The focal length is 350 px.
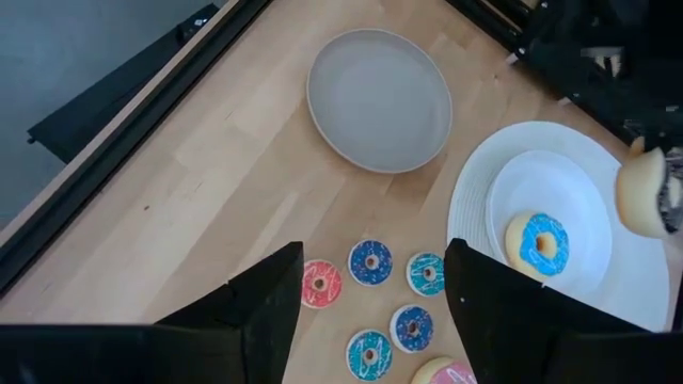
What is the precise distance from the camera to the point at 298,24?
42.5 cm

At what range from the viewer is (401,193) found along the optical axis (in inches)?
16.40

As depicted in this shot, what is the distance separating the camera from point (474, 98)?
1.600ft

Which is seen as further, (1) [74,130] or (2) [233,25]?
(1) [74,130]

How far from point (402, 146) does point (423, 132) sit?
0.122 feet

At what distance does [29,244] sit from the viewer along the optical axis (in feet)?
0.955

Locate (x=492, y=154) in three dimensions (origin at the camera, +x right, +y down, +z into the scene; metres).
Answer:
(0.200, -0.057, 0.467)

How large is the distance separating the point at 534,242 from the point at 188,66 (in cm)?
44.0

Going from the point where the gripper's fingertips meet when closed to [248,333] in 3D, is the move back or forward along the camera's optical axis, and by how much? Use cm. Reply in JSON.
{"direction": "back", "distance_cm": 5.1}

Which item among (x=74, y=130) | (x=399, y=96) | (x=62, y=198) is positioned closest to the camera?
(x=62, y=198)

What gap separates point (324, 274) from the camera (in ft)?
1.168

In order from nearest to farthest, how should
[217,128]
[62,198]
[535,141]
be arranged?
[62,198] < [217,128] < [535,141]

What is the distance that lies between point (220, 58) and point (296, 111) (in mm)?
101

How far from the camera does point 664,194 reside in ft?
0.838

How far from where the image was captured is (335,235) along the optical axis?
0.381 metres

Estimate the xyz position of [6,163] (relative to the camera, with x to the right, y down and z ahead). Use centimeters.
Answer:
(-96.6, -9.3, 97.9)

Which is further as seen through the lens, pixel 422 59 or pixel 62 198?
pixel 422 59

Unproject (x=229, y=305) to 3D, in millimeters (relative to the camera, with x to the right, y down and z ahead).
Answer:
(-21, 20, 63)

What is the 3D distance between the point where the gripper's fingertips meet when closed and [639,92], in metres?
0.248

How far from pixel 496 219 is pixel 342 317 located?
23.1cm

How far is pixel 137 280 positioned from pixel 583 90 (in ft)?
2.091

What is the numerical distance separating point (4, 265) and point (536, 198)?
1.880 ft

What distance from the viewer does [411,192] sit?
1.378 feet

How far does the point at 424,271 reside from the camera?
0.391 m

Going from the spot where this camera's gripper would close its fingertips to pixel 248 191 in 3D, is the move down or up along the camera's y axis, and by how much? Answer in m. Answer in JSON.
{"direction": "up", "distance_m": 0.024}

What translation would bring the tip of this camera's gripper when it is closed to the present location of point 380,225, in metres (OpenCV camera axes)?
(0.031, 0.015, 0.289)

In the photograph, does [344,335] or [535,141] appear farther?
[535,141]
